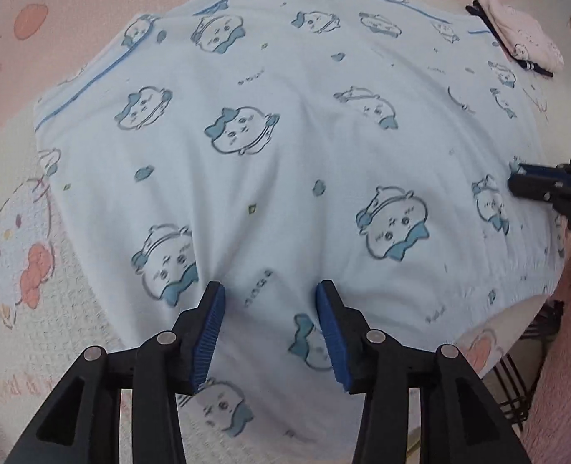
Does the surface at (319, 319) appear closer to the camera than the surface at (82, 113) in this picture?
yes
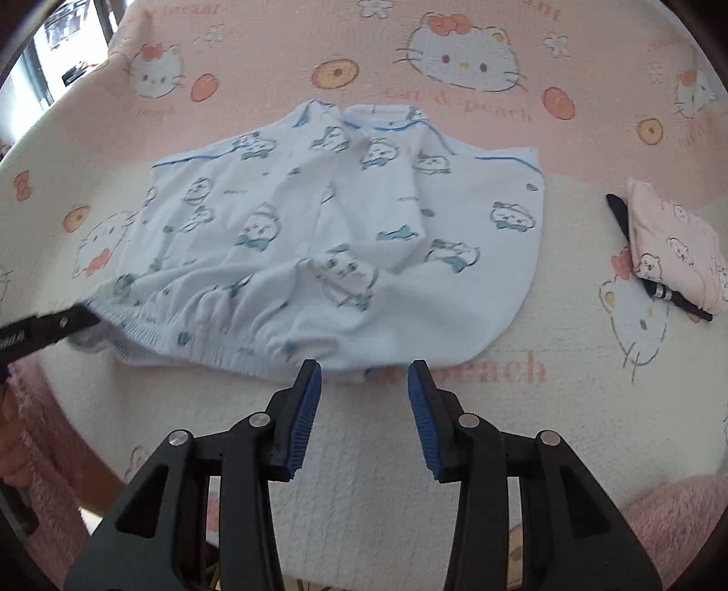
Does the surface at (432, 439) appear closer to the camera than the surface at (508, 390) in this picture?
yes
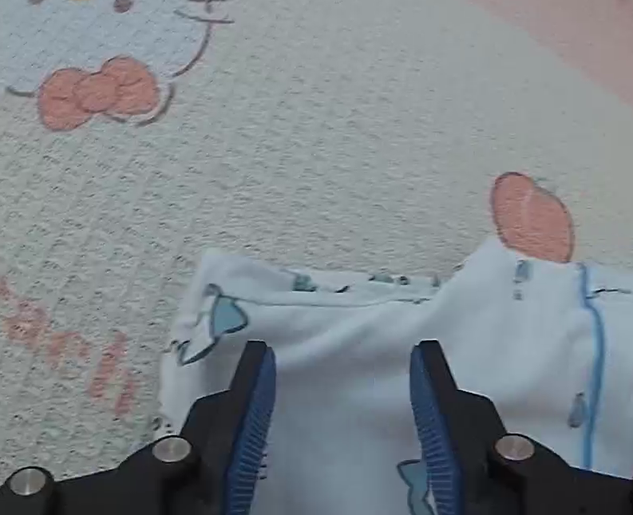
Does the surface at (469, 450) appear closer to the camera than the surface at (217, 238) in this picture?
yes
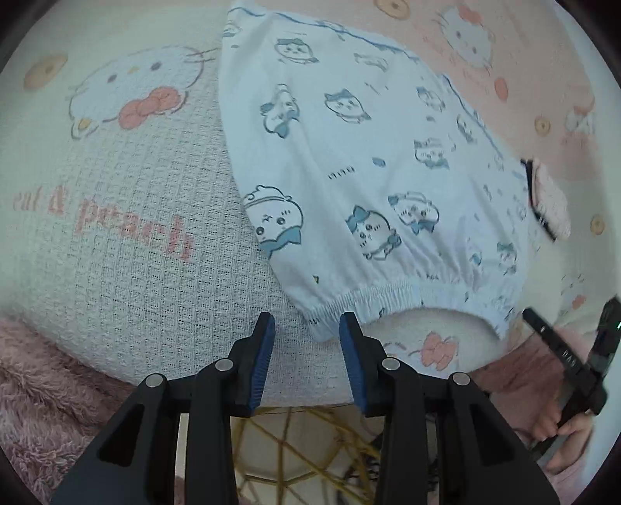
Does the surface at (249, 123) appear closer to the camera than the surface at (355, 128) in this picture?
yes
